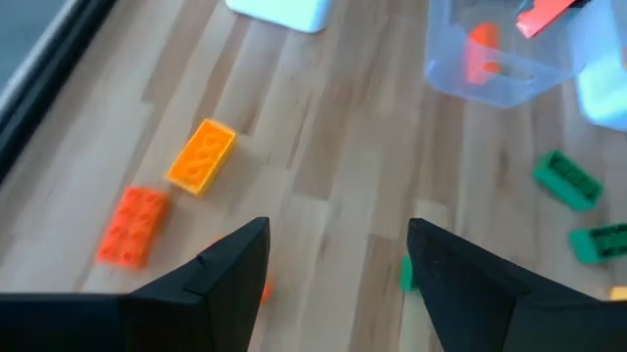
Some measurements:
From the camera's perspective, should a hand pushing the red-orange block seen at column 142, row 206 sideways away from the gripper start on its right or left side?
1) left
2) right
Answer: 2
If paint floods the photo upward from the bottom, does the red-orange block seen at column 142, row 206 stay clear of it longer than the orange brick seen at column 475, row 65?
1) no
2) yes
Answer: 1
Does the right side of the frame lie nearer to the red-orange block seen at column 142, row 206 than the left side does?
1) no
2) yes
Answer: 1
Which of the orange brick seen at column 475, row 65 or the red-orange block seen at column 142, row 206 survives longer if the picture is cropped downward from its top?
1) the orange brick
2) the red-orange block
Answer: 2
